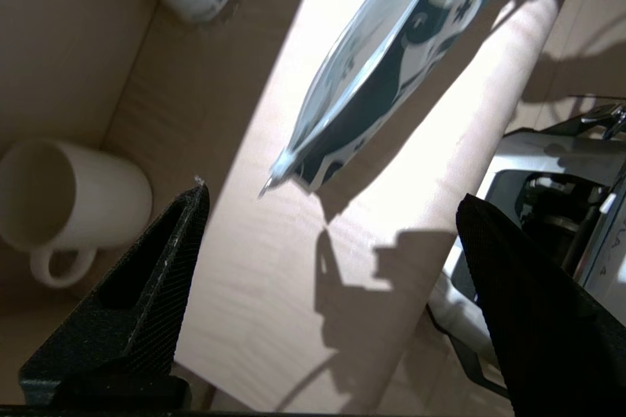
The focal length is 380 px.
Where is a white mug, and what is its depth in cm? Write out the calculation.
Pixel: (48, 220)
Edges: (24, 141), (104, 247)
Size in the image = √((104 − 24)² + (247 − 141)²) = 133 px
Real size ≈ 10.7 cm
Distance from the camera = focal length × real size / size in the image = 380 × 10.7 / 133 = 30.6 cm
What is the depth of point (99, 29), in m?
0.342
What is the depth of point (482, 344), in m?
0.761
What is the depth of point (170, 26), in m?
0.383
